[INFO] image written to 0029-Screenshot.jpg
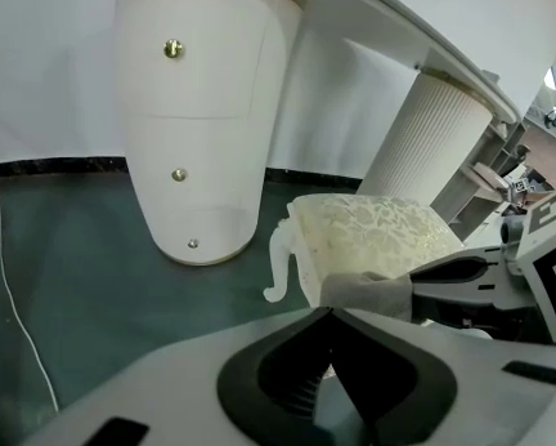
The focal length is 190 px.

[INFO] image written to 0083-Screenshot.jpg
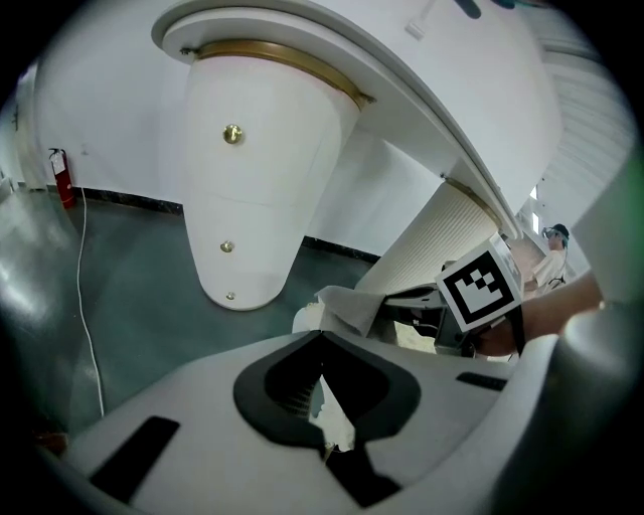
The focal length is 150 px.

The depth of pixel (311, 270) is 87.3 centimetres.
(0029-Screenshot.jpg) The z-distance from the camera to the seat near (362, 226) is 27.5 centimetres.
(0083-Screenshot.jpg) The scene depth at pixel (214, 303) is 53.2 centimetres.
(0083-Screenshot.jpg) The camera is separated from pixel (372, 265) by 113.5 centimetres.
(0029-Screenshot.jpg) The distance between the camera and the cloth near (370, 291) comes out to 16.0 centimetres.
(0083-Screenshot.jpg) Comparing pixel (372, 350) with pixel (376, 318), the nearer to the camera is pixel (372, 350).
